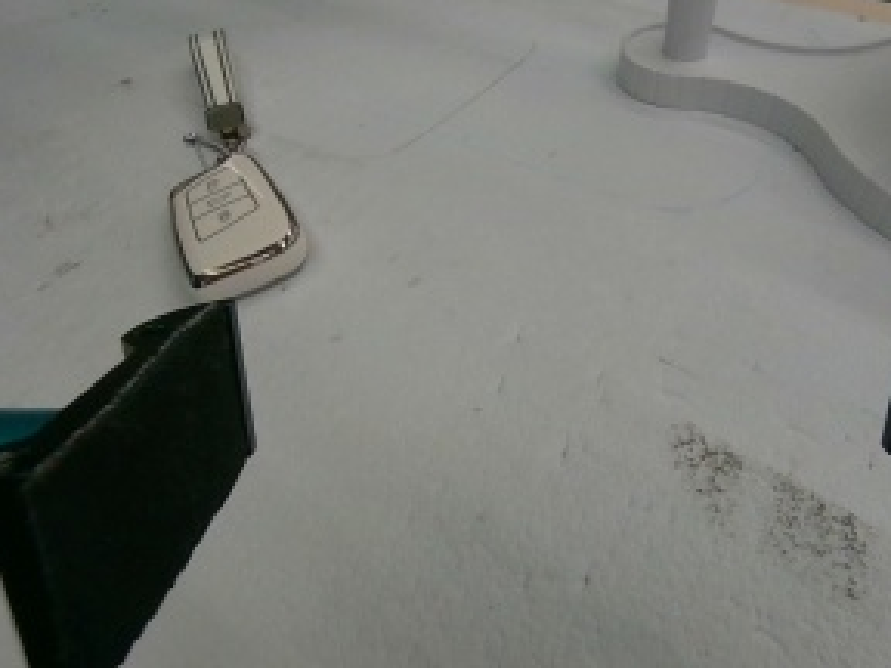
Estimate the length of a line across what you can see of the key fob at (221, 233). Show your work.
True size ≈ 3.7 cm
Endpoints: (185, 252), (287, 201)
Apparent size = sqrt((287 - 185)^2 + (252 - 201)^2) = 114 px
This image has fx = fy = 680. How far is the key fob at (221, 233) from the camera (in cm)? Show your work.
Distance = focal length * true size / apparent size = 680 * 3.7 / 114 = 22.1 cm
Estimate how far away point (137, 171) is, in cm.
28.2
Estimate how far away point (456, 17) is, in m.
0.376
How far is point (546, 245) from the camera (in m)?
0.236
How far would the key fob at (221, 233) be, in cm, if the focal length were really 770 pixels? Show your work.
Distance = focal length * true size / apparent size = 770 * 3.7 / 114 = 25.0 cm
